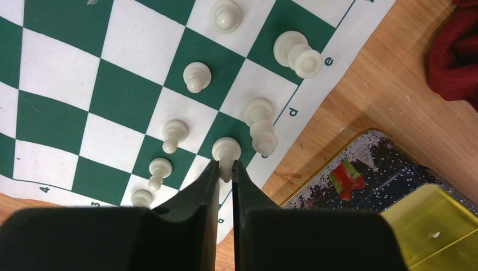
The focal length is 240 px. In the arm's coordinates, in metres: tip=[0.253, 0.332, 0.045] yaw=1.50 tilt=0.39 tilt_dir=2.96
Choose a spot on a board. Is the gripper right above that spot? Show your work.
Board: pixel (97, 56)
Going straight down, the gripper lands at: (227, 154)
Offset right in the picture ~ -0.072 m
Offset up in the picture ~ 0.062 m
Picture right, in the arm's axes = (cos(yaw), sin(yaw)) = (cos(1.50), sin(1.50)) = (0.071, 0.997)
Picture up, in the arm's axes = (-sin(yaw), cos(yaw)) = (-0.997, 0.071)
Move = offset right * picture right + offset up * picture up = -0.072 * (0.071, 0.997) + 0.062 * (-0.997, 0.071) = (-0.067, -0.067) m
Target = tip + move = (0.253, 0.332) + (-0.067, -0.067) = (0.186, 0.265) m
Length of the move = sqrt((-0.067)**2 + (-0.067)**2) = 0.095 m
Lined up (within 0.02 m)? 0.095 >= 0.02, so no
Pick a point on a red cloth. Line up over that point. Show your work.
Red cloth: pixel (452, 80)
Going straight down, the gripper lands at: (227, 154)
Offset right in the picture ~ 0.119 m
Offset up in the picture ~ 0.053 m
Picture right, in the arm's axes = (cos(yaw), sin(yaw)) = (cos(1.50), sin(1.50)) = (0.071, 0.997)
Picture up, in the arm's axes = (-sin(yaw), cos(yaw)) = (-0.997, 0.071)
Move = offset right * picture right + offset up * picture up = 0.119 * (0.071, 0.997) + 0.053 * (-0.997, 0.071) = (-0.044, 0.122) m
Target = tip + move = (0.253, 0.332) + (-0.044, 0.122) = (0.209, 0.454) m
Length of the move = sqrt((-0.044)**2 + 0.122**2) = 0.130 m
Lined up to begin with (within 0.02 m)? 0.130 >= 0.02, so no
